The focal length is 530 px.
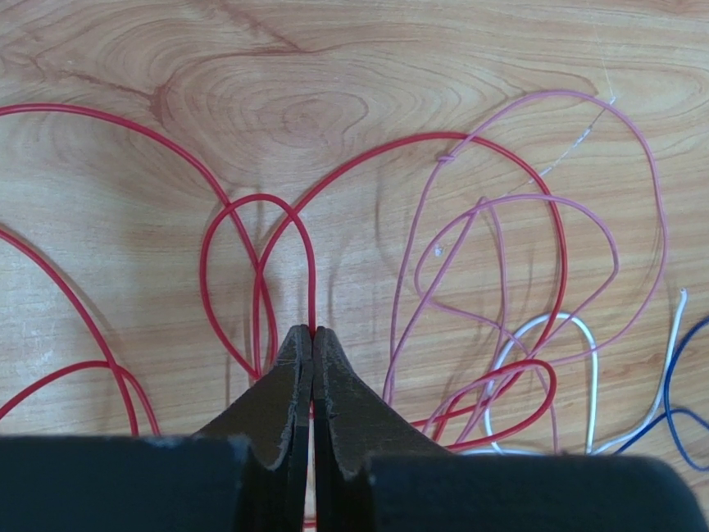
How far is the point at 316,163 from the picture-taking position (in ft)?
0.535

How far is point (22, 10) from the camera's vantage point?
0.411 ft

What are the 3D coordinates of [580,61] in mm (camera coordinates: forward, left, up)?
(190, -78, 71)

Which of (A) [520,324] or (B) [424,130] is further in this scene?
(A) [520,324]

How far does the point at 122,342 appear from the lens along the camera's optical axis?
0.503ft

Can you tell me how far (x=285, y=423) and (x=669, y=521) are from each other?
0.058m

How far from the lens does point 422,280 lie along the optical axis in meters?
0.187

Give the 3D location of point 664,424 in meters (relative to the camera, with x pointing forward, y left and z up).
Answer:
(0.256, -0.144, -0.074)

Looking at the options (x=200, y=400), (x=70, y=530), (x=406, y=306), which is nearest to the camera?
(x=70, y=530)

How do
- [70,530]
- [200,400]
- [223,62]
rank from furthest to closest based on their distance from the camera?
[200,400] > [223,62] > [70,530]

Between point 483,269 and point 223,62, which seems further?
point 483,269

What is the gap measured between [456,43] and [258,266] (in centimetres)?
9.4

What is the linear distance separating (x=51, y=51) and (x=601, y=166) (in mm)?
185

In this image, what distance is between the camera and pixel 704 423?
10.54 inches

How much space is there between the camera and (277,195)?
0.161 m

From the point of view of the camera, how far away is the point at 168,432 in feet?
0.542

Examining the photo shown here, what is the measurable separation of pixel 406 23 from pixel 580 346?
5.68 inches

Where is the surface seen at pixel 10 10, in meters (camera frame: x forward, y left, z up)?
(0.124, 0.084, 0.063)

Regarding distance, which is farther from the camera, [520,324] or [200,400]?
[520,324]

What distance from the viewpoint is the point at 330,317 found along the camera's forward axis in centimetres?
17.7

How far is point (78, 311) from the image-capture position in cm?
14.6

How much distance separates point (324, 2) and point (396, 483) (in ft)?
0.493

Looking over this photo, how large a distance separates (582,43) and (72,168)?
169mm
